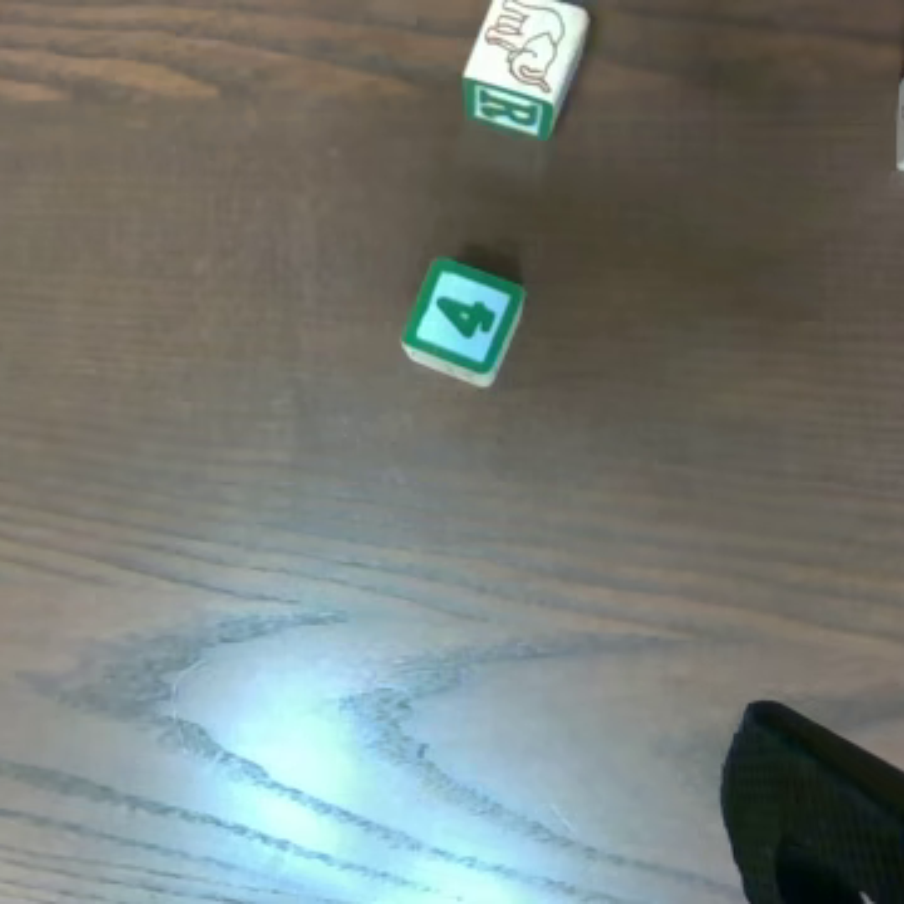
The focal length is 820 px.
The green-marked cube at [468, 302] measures 3 centimeters across.
